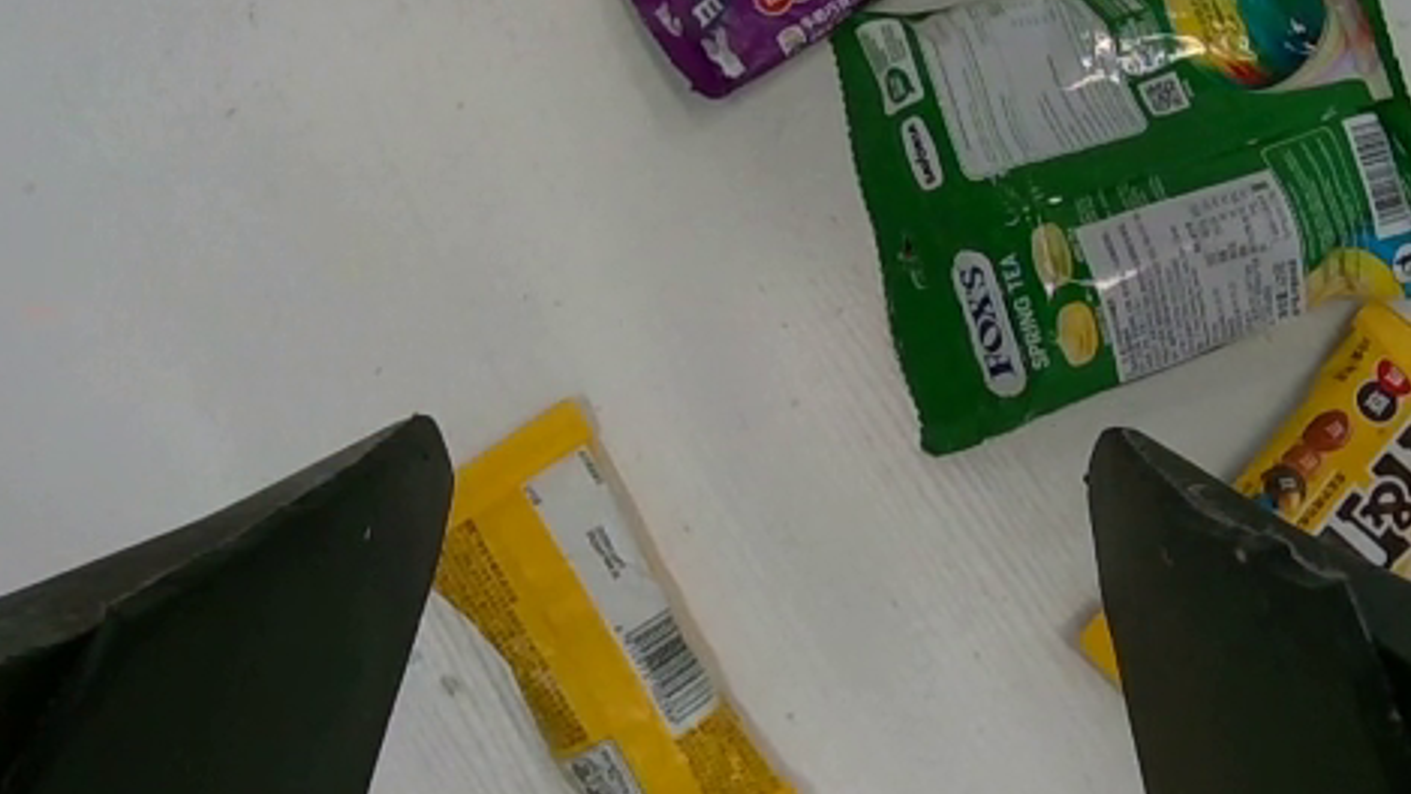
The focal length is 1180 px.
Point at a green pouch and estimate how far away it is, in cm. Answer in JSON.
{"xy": [1120, 169], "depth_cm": 34.4}
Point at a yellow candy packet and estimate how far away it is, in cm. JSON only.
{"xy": [552, 569], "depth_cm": 33.0}
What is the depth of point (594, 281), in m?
0.363
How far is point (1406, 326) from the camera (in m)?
0.356
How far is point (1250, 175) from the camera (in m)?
0.341
